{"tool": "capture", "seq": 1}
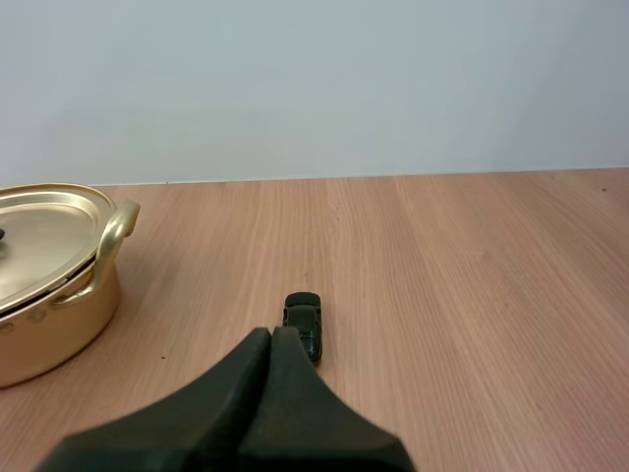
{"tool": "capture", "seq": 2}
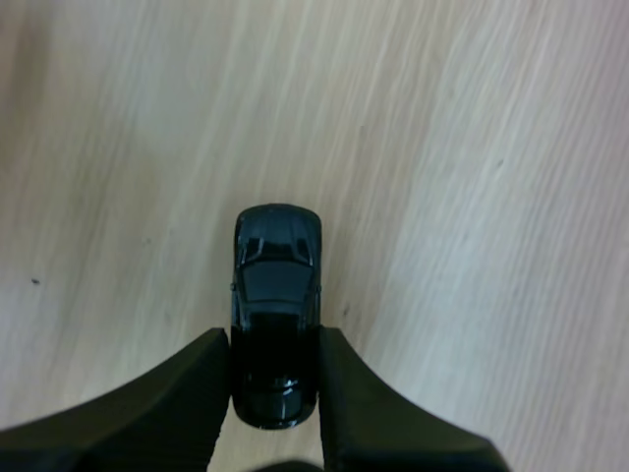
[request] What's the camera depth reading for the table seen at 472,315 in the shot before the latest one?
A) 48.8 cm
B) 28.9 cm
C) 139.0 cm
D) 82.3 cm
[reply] B
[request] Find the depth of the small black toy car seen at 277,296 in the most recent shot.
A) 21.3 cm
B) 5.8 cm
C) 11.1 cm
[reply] C
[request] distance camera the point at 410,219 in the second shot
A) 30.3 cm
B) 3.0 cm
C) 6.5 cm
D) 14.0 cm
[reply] D
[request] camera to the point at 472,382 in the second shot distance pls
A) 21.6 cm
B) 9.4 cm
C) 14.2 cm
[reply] C
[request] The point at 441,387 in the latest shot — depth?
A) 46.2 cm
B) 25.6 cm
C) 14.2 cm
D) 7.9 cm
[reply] C
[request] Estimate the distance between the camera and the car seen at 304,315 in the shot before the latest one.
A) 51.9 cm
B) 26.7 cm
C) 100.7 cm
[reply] B
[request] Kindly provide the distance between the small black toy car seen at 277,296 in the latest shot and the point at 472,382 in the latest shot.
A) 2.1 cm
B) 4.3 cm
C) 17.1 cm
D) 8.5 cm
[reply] D
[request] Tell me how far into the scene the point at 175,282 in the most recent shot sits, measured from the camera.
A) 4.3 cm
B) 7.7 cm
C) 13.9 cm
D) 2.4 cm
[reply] C
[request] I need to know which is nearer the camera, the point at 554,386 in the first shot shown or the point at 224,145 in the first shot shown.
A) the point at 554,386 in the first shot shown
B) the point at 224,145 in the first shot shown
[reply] A
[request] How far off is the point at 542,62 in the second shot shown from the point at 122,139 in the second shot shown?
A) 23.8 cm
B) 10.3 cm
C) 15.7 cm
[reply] C
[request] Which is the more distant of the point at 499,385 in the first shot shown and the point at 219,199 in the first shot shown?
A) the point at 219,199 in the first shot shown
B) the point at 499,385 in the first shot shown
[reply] A
